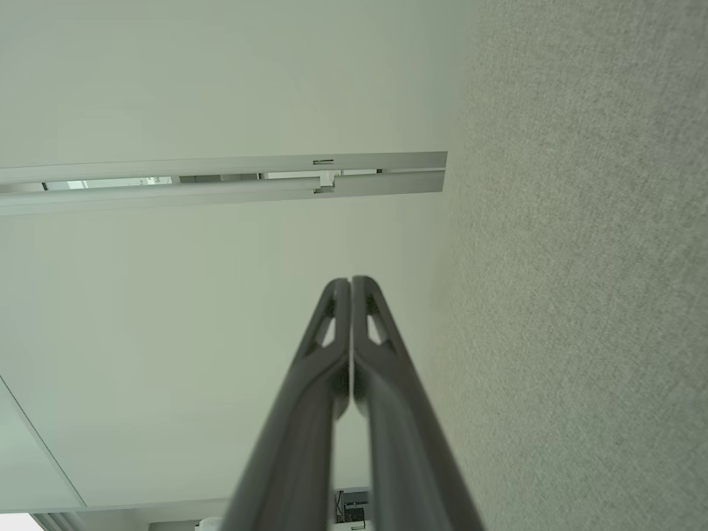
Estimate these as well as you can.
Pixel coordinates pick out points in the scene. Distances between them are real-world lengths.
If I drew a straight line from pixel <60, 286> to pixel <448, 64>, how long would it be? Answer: Approximately 84.0 centimetres.
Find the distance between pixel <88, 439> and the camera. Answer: Pixel <88, 439> sits about 110.6 centimetres away.
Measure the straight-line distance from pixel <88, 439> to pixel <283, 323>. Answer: Roughly 66.2 centimetres.
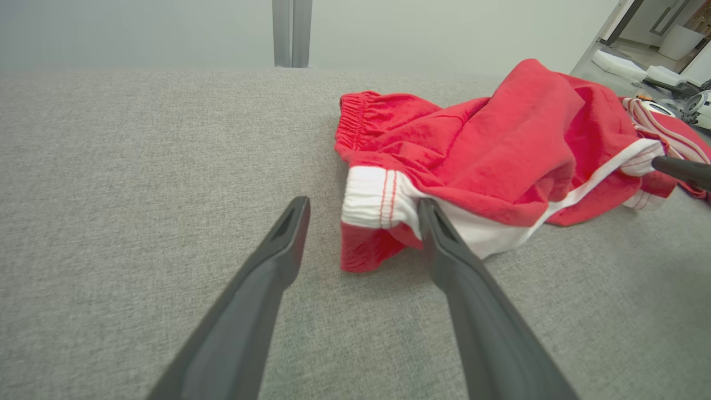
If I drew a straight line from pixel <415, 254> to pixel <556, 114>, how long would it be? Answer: Approximately 12.8 centimetres.
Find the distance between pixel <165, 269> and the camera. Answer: Pixel <165, 269> sits about 13.0 centimetres away.
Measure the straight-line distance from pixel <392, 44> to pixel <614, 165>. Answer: Roughly 58.4 centimetres.
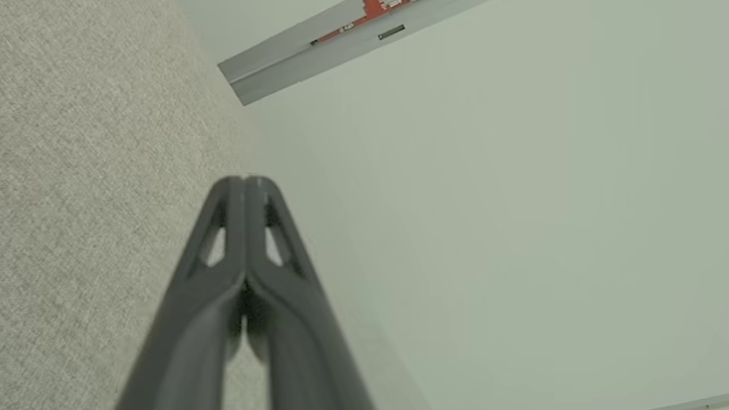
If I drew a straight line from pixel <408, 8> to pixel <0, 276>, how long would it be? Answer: Approximately 64.6 centimetres.
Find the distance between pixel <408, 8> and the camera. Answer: Pixel <408, 8> sits about 72.4 centimetres away.
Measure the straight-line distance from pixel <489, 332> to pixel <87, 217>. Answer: Roughly 98.3 centimetres.
